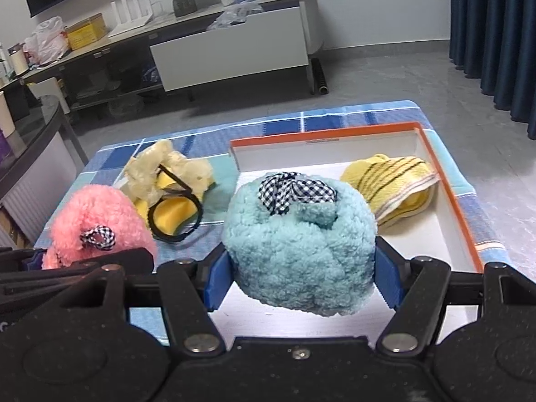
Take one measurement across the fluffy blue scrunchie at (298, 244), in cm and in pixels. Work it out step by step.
True size ≈ 5.2 cm
Opposite edges: (289, 309), (312, 175)
Apparent size = √((312 − 289)² + (309 − 175)²) = 136 px
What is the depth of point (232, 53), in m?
1.237
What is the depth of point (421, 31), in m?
1.622
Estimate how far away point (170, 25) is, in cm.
125.8
